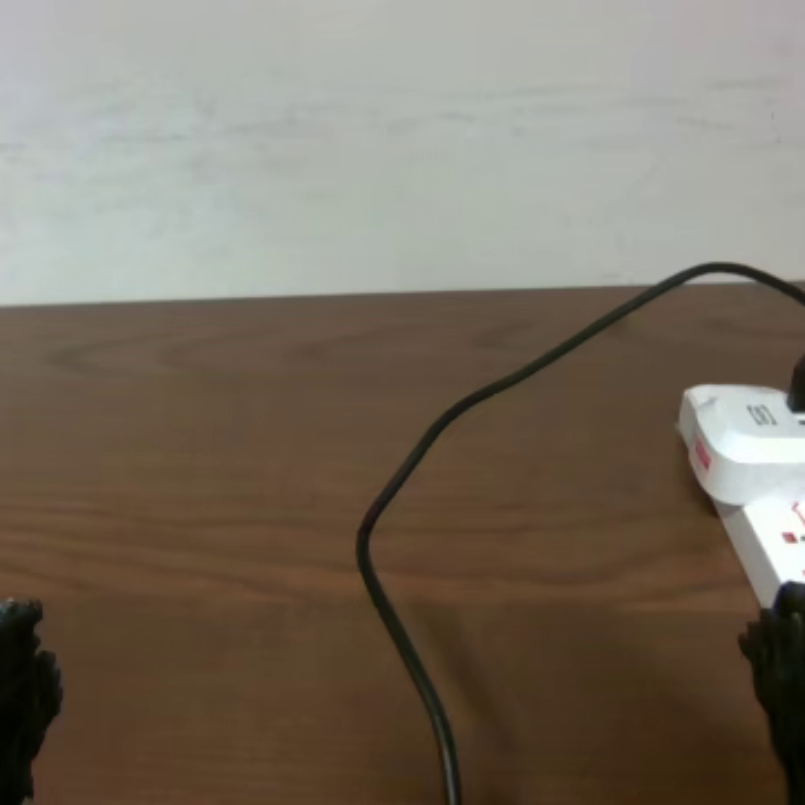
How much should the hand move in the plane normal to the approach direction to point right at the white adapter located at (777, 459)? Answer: 16.7 cm to the right, 7.9 cm down
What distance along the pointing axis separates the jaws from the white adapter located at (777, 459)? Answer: around 19.8 cm
